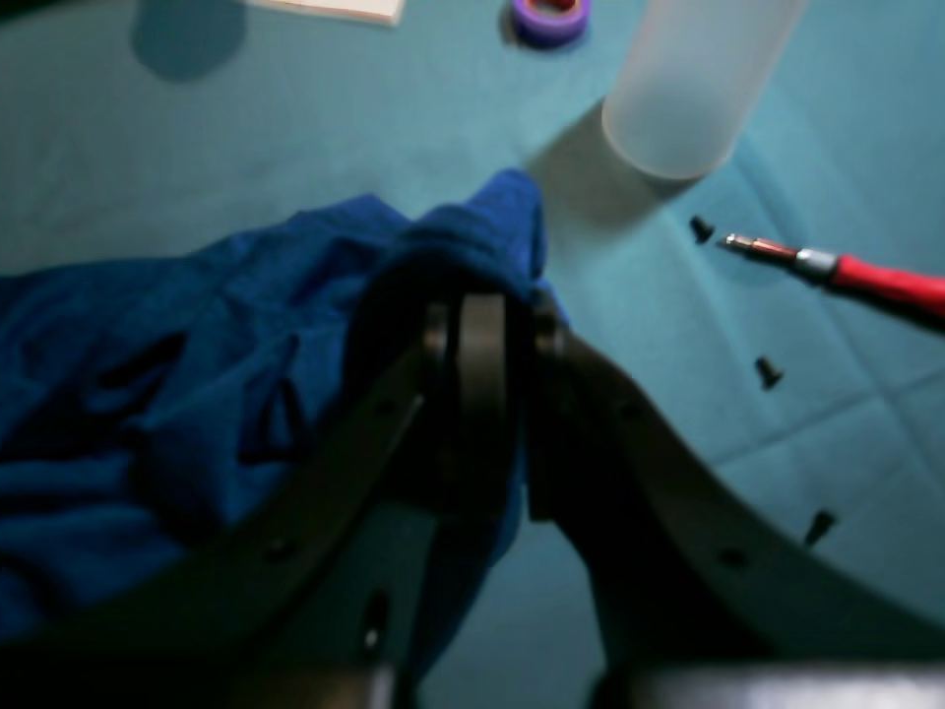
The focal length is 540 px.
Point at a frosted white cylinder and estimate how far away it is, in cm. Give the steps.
Pixel: (693, 90)
Edges: (633, 40), (755, 102)
Span in the image = √((755 − 633)² + (102 − 40)²) = 137 px
Physical span ≈ 6.9 cm
Depth = focal length × physical span / span in the image = 540 × 6.9 / 137 = 27.2 cm
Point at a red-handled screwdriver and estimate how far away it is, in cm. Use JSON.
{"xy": [911, 291], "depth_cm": 28.7}
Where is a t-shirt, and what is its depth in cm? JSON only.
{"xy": [73, 395], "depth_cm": 22.4}
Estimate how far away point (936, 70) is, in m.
0.370
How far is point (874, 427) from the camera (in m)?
0.267
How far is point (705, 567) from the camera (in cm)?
5.4
